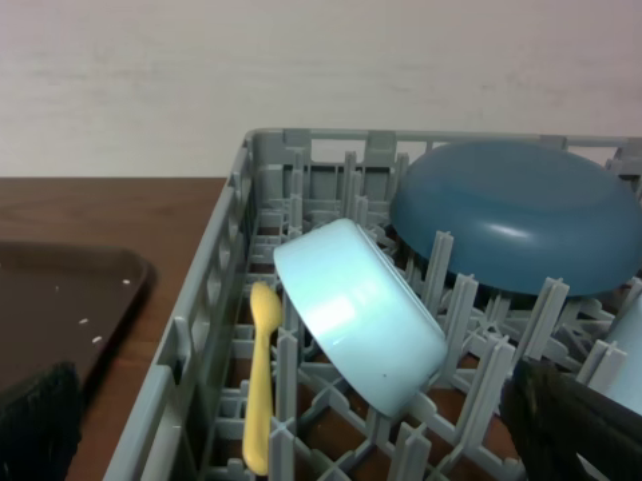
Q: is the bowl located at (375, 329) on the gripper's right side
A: Yes.
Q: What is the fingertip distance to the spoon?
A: Approx. 0.233 m.
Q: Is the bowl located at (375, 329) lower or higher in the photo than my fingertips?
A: Higher.
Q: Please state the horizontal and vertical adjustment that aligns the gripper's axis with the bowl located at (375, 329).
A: 0.042 m to the right and 0.054 m down.
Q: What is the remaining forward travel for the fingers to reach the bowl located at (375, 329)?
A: Approx. 0.099 m.
